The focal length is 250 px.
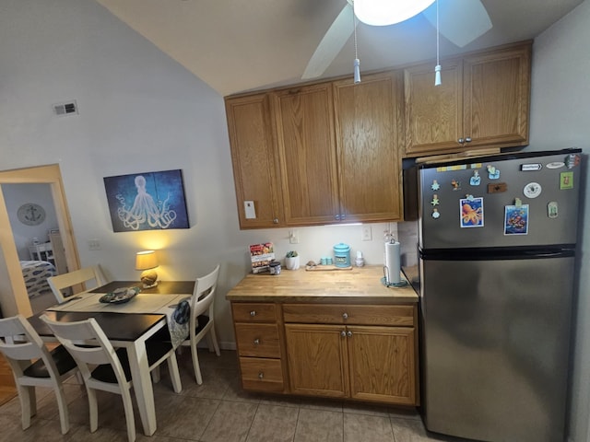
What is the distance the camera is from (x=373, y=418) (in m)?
1.71

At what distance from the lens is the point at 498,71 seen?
151 cm

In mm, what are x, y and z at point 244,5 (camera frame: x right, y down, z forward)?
(-217, -933, 1065)

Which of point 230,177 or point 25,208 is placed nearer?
point 230,177

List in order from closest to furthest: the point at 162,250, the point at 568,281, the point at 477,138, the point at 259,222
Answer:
the point at 568,281, the point at 477,138, the point at 259,222, the point at 162,250

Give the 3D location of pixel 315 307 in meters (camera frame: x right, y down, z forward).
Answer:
(0.14, 0.59, 1.68)

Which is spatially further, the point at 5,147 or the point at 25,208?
the point at 25,208

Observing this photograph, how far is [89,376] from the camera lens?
172 cm

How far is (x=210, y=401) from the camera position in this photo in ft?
6.44

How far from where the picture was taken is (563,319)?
130cm

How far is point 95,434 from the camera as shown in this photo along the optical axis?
176 cm

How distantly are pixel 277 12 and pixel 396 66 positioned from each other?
2.97 ft

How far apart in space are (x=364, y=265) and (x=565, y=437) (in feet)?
4.86

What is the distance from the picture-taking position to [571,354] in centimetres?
135

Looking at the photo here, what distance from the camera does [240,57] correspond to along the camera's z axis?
4.73 ft

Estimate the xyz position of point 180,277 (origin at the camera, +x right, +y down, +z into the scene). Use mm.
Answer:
(-1218, 601, 2619)

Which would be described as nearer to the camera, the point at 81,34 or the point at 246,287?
the point at 246,287

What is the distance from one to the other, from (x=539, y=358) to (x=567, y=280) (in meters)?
0.46

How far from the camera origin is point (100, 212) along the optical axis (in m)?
2.71

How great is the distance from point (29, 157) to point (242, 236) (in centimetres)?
260

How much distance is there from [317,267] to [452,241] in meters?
1.10

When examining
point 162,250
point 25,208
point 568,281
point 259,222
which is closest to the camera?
point 568,281

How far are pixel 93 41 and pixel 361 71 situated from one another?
8.43 feet
